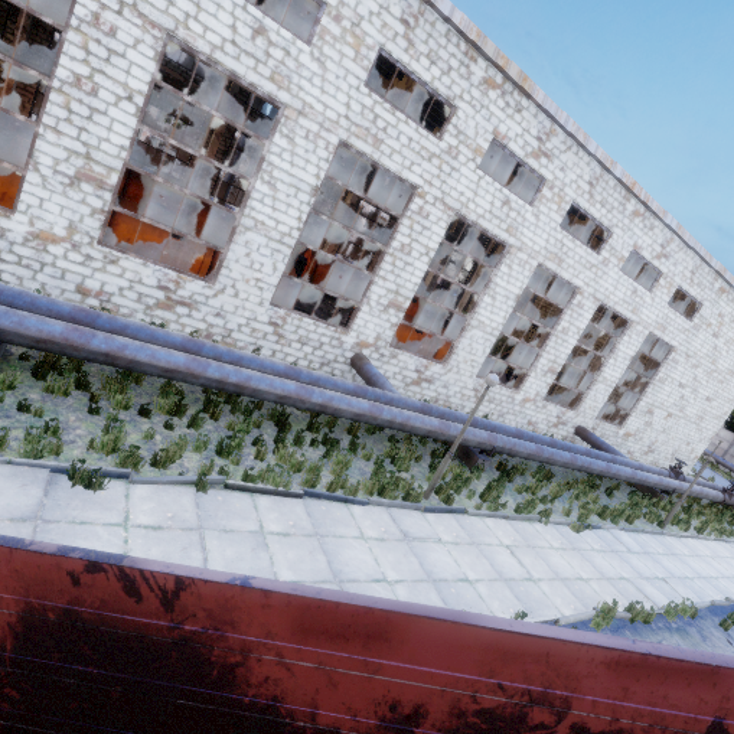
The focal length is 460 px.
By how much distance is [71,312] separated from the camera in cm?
909

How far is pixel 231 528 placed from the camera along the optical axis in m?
7.47

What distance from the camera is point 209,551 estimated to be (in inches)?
269

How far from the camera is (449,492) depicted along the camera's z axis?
38.1 feet

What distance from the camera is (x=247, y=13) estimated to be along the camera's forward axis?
35.3ft

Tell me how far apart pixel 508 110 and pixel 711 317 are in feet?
58.5

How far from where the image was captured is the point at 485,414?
19847 millimetres

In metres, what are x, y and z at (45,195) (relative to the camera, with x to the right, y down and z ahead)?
(-7.26, -3.91, 10.89)

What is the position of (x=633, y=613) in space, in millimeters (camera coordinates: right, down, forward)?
(6023, 5534, 10120)

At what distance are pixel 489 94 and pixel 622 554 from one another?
14455 mm

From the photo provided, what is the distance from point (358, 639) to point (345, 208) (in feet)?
105

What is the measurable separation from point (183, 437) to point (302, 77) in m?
9.29

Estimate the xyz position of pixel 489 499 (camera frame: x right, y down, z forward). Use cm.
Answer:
(347, 370, 1281)

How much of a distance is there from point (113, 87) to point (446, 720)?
1290 cm

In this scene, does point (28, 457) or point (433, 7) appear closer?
point (28, 457)

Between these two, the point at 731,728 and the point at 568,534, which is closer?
the point at 731,728

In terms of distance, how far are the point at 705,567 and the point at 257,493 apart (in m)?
16.3

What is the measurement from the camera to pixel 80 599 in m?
2.18

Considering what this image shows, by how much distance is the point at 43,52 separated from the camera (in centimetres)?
2330

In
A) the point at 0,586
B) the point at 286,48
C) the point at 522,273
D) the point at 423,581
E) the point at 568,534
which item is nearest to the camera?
the point at 0,586

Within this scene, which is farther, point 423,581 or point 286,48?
point 286,48

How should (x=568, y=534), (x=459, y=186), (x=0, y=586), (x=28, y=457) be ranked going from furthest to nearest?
(x=459, y=186) → (x=568, y=534) → (x=28, y=457) → (x=0, y=586)

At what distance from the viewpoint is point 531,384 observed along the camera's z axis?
2018cm
